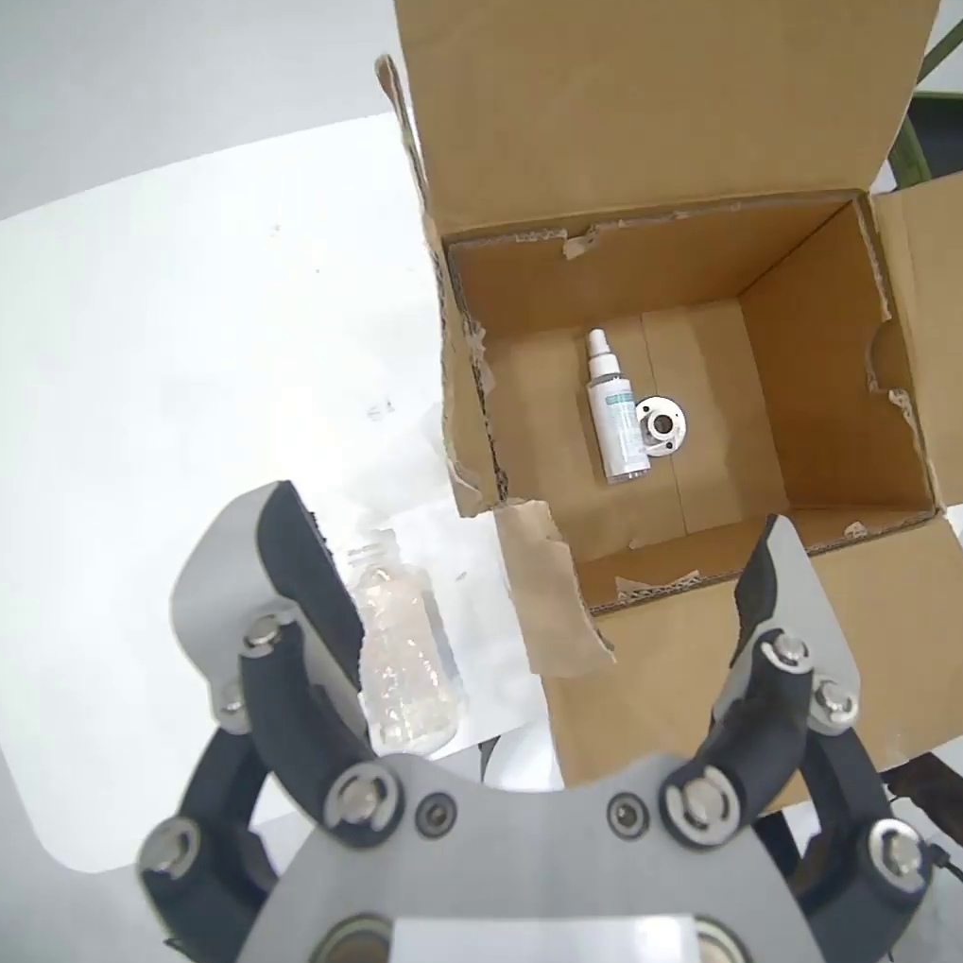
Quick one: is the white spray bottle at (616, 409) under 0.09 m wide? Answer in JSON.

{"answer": true}

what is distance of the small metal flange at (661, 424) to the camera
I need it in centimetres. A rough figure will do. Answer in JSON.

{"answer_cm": 42}

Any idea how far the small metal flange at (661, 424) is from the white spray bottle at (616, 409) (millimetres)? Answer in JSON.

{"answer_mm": 56}

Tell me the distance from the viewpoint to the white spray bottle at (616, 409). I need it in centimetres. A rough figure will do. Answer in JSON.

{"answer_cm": 39}

